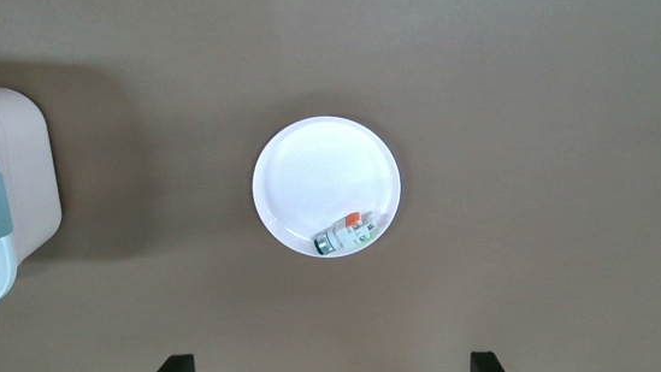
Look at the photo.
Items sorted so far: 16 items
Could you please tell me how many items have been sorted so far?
16 items
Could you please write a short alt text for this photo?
A round white plate holding a small object with an orange patch, on a plain brownish-grey surface.
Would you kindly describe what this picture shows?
Seen from above, a round plate with a small white, orange and silver object near its rim sits on a plain surface, with part of a pale rounded item at the left edge.
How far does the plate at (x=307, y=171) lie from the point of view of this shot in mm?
591
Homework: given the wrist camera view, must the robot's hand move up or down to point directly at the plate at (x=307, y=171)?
up
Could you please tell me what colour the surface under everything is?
Brownish grey
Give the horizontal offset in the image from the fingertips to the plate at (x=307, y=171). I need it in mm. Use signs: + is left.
+56
